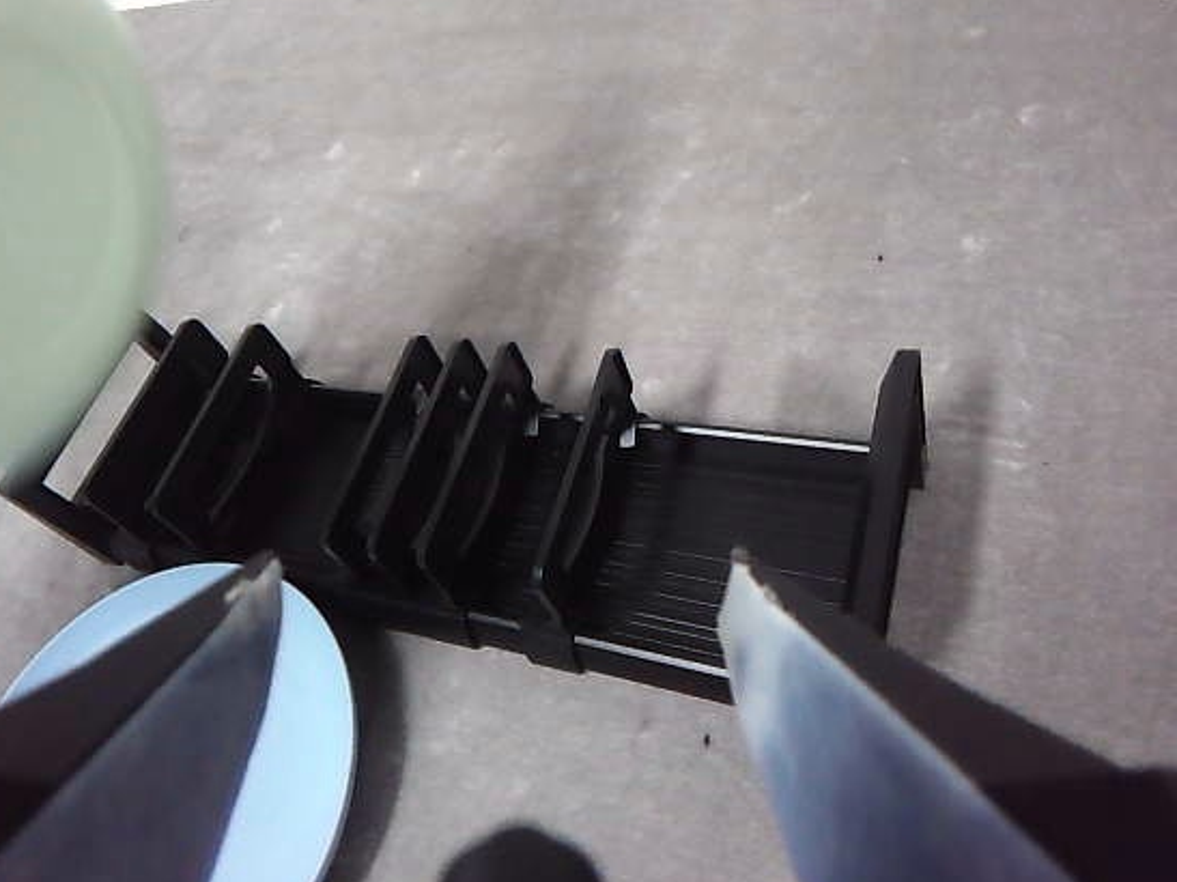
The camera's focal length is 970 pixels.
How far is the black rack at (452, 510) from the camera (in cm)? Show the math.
Real span ≈ 12.7 cm
Edge pixels: (455, 641), (468, 342)
Span in pixels = √((468 − 455)² + (641 − 342)²) = 299 px
Depth = focal length × real span ÷ span in pixels = 970 × 12.7 ÷ 299 = 41.2 cm
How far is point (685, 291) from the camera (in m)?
0.489
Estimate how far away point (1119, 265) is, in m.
0.413
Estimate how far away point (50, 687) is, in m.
0.091
